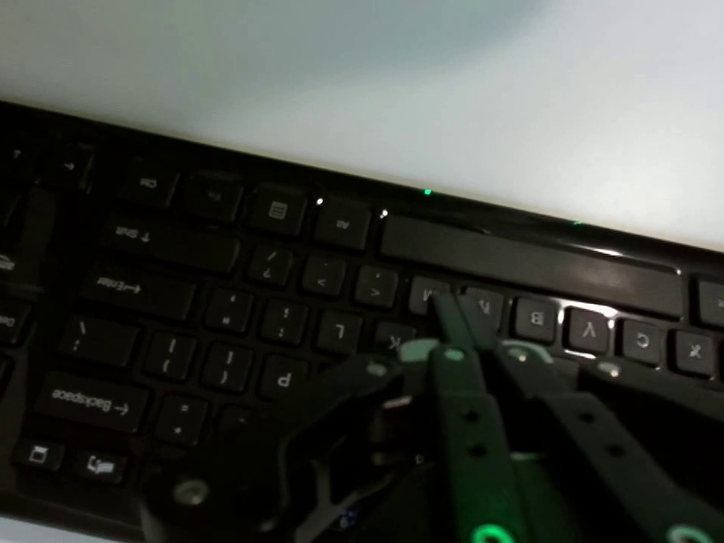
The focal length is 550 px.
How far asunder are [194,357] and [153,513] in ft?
0.338

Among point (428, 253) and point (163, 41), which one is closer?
point (428, 253)

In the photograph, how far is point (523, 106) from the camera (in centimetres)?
23.9

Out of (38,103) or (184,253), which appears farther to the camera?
(38,103)

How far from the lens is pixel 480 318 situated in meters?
0.151

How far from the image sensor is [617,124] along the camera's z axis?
240 millimetres

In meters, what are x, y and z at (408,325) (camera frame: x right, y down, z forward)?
(0.016, 0.019, 0.190)

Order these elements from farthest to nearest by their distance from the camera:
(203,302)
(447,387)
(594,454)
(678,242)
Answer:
(678,242) > (203,302) > (447,387) > (594,454)

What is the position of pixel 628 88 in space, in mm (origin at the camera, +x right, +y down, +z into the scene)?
(117, -80, 246)

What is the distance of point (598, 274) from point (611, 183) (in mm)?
49

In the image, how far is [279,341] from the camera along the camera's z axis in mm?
183

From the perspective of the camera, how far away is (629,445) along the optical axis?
0.091 m

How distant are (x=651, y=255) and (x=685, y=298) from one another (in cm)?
1.9

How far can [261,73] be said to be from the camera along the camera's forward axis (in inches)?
9.19

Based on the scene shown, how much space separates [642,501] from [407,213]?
142mm

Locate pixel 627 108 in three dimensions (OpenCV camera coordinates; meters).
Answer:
(0.114, -0.070, 0.243)

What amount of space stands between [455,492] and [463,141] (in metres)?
0.178

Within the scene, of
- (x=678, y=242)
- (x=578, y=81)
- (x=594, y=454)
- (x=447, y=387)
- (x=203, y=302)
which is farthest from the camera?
(x=578, y=81)

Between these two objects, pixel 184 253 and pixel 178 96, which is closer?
pixel 184 253

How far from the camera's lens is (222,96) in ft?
0.749

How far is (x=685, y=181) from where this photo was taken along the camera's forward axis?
233 millimetres

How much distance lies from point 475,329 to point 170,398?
9.8cm

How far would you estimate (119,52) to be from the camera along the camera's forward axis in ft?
0.757
